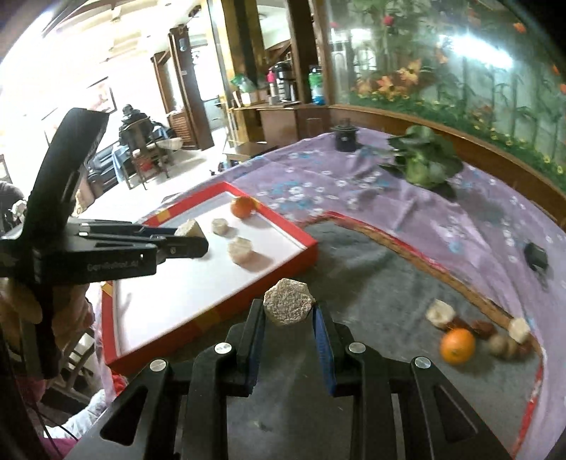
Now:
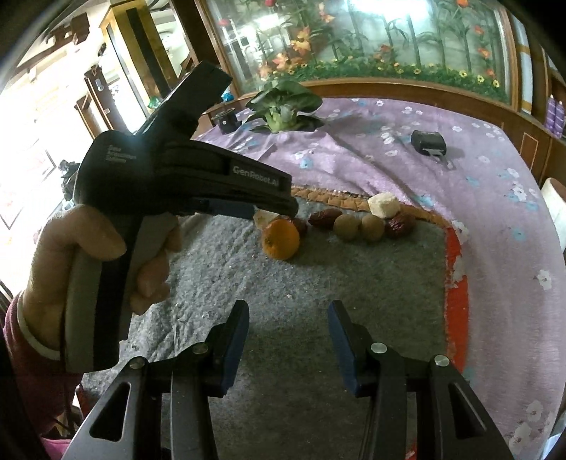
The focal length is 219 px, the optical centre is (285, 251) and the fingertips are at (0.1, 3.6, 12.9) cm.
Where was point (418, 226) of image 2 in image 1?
[531, 354]
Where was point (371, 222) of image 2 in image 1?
[513, 346]
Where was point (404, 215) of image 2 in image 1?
[528, 344]
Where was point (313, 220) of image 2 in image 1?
[477, 330]
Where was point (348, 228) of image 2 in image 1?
[500, 347]
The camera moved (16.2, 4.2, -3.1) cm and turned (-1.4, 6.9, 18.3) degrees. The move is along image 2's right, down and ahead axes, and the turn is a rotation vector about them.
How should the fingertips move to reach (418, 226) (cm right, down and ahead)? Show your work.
Match in image 1: (531, 354)
Lens distortion: too large to triangulate
Depth by eye ≈ 16.2 cm
Right of the camera ≈ 11.5 cm
Down from the camera ≈ -2.1 cm
From the fingertips = (right, down, depth) - fingertips = (11.5, -2.1, 16.2) - (0.1, 3.6, 12.9) = (11.4, -5.7, 3.3) cm
Between the fingers? no
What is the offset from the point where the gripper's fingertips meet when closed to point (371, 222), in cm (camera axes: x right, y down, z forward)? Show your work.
Match in image 1: (513, 346)
Lens distortion: too large to triangulate
Depth by eye ≈ 16.7 cm
Right of the camera ≈ 7.0 cm
Down from the camera ≈ -2.3 cm
From the fingertips = (right, down, depth) - fingertips = (7.0, -2.3, 16.7) - (0.1, 3.6, 12.9) = (6.9, -5.9, 3.8) cm
Between the fingers? no
